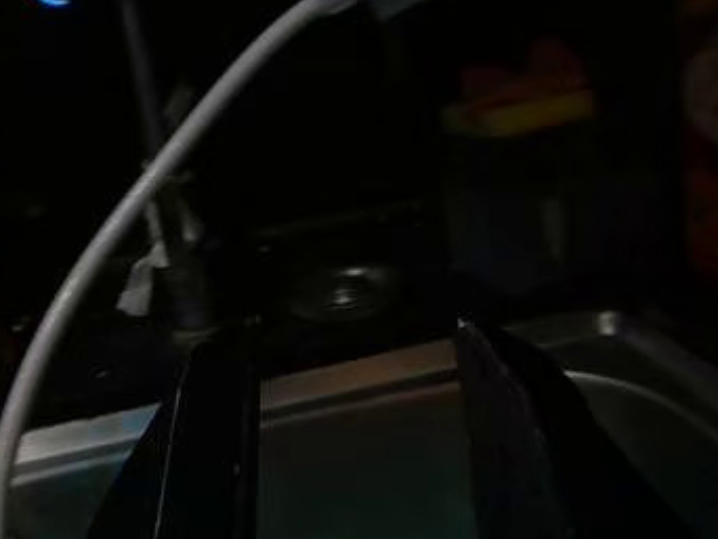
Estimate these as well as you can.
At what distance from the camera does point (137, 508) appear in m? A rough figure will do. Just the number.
0.07

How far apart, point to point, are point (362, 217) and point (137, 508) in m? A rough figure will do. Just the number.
0.56

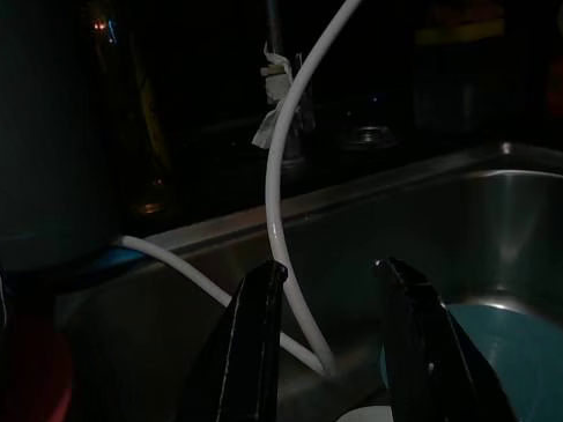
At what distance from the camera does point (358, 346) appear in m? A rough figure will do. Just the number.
0.52

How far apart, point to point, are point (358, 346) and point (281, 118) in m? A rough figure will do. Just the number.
0.28

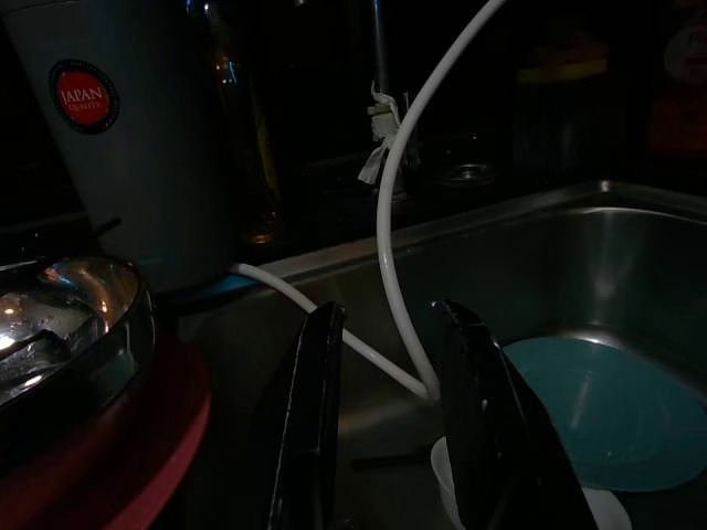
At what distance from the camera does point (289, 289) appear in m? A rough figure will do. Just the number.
0.43

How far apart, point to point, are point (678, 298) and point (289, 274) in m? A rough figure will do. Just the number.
0.41

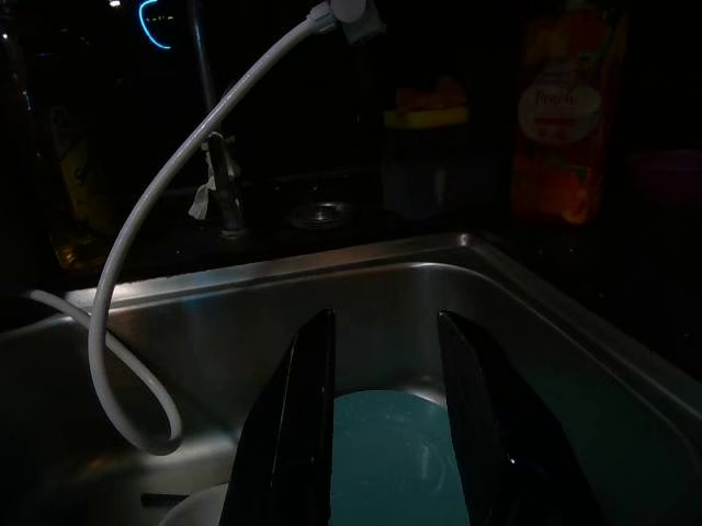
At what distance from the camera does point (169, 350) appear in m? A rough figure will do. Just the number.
0.46

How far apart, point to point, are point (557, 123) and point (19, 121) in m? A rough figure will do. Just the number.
0.50

